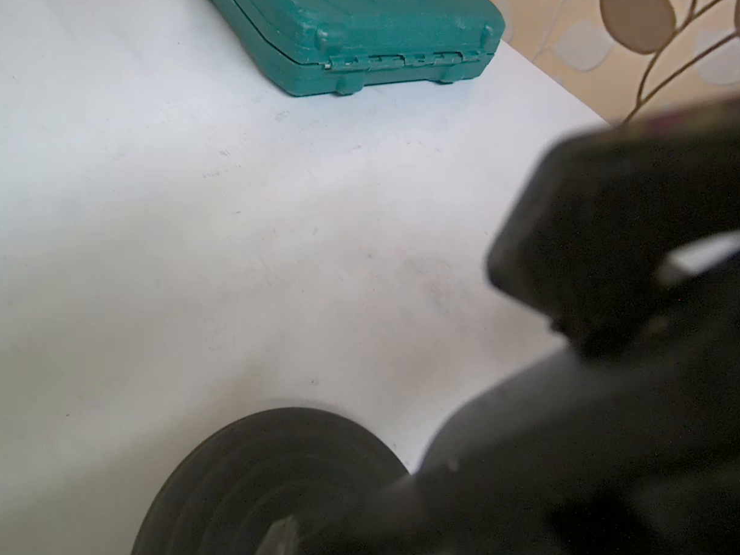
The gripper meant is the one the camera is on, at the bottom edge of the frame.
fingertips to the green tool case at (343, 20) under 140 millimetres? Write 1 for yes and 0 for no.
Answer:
0
